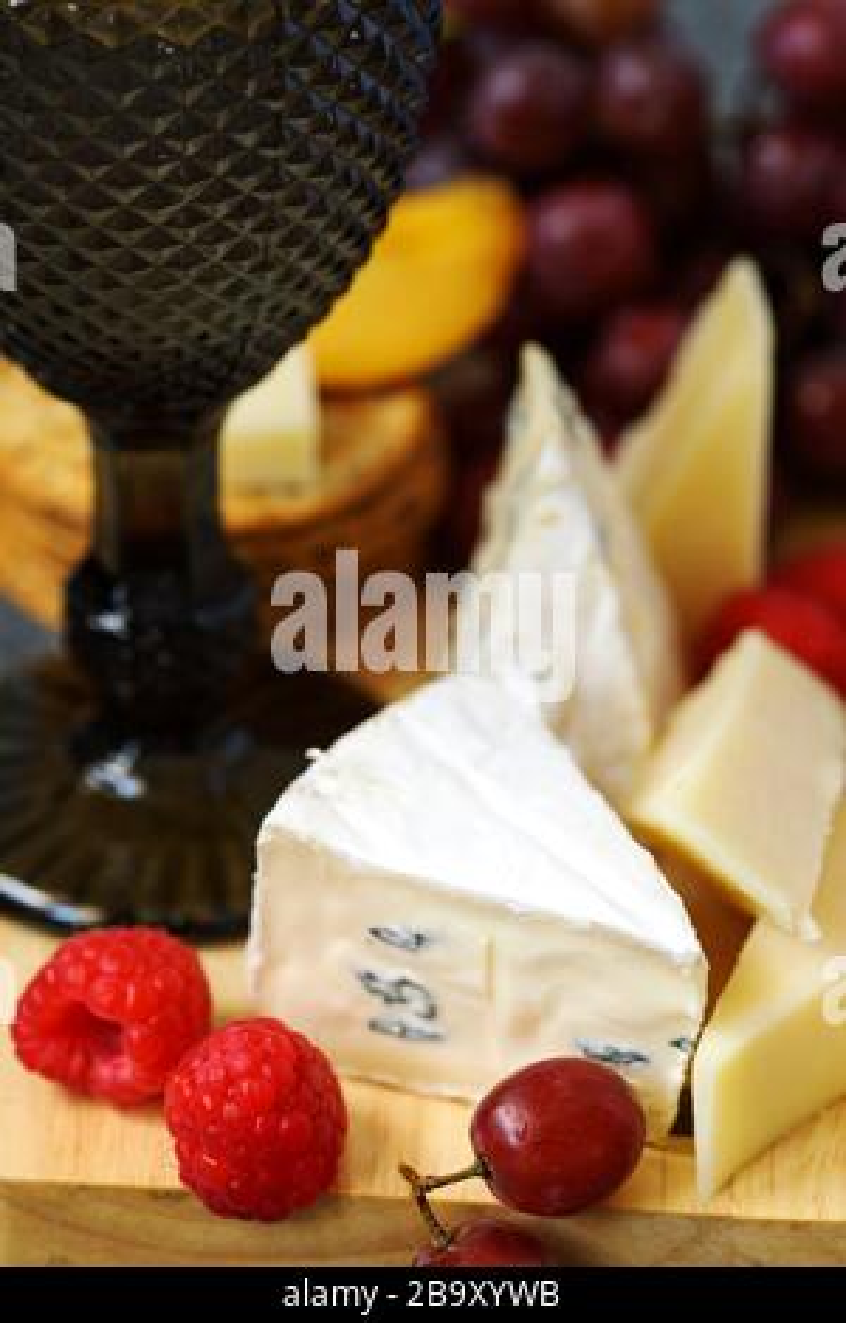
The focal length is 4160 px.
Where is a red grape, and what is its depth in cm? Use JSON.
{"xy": [559, 1138], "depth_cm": 50.0}
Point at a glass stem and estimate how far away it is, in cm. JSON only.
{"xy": [159, 582], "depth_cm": 56.6}
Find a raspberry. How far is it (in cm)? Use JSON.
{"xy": [258, 1121], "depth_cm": 50.1}
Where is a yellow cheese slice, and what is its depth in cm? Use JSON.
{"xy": [709, 452], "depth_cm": 61.5}
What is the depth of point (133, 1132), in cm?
52.2
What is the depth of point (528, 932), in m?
0.51
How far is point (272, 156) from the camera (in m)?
0.51
